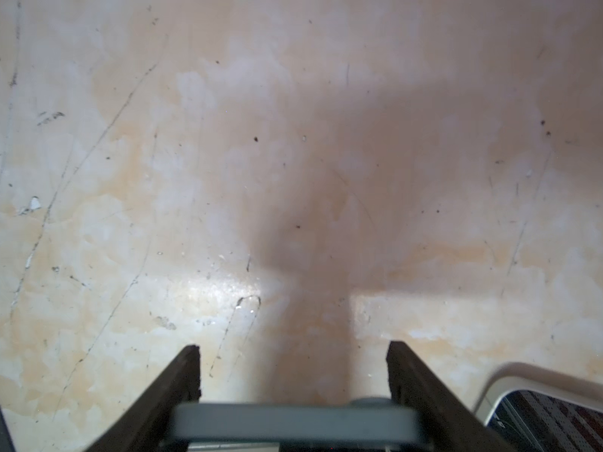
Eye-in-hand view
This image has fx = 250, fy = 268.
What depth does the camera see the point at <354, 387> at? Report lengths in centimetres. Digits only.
14.7

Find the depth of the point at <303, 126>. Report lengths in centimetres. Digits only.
11.9

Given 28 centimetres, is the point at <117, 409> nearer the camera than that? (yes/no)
Yes

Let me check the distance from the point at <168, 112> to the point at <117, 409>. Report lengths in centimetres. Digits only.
17.5

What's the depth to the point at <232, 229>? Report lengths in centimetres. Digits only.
13.2

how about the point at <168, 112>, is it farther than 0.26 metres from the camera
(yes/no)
No

